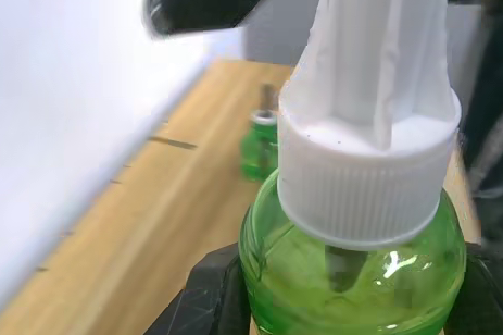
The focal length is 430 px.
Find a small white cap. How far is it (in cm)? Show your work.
Location: (368, 104)
Endpoints: (279, 104), (459, 104)
Span in the image = 459 - 279 = 180 px
Real span ≈ 2.5 cm
Depth = focal length × real span / span in the image = 430 × 2.5 / 180 = 6.0 cm
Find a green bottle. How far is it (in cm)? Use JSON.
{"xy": [354, 257], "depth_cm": 6.6}
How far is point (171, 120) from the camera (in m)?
0.43
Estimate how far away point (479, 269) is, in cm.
7.5
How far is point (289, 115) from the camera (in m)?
0.06
